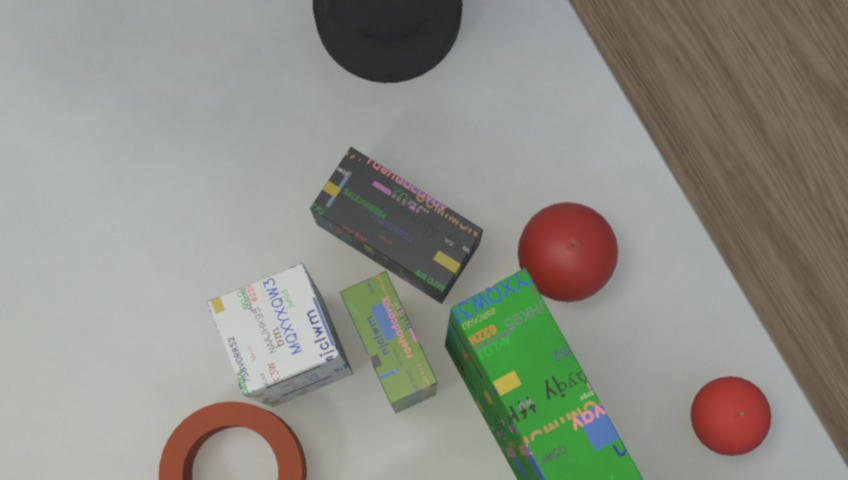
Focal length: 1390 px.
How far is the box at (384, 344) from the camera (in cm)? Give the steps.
Real size ≈ 3.6 cm
Opposite edges: (367, 352), (413, 331)
Size in pixels = √((413 − 367)² + (352 − 331)²) = 51 px
Depth = focal length × real size ÷ size in pixels = 1390 × 3.6 ÷ 51 = 98.1 cm
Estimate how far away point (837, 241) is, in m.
1.91
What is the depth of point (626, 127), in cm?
119.6
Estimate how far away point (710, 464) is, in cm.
115.0
